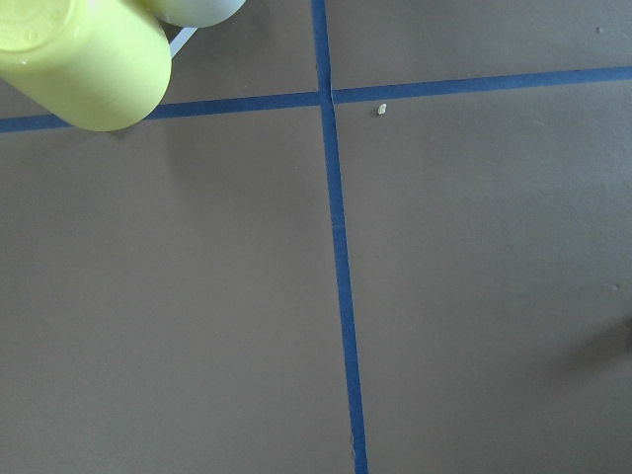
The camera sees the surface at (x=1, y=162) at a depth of 320 millimetres.
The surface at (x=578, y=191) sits 342 millimetres from the camera.
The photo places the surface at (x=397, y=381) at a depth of 343 millimetres.
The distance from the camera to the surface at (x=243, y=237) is 332 millimetres.
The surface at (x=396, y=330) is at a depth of 341 millimetres.
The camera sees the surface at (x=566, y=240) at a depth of 343 millimetres.
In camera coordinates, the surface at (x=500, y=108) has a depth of 336 millimetres.
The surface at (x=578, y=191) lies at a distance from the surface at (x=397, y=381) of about 196 millimetres.
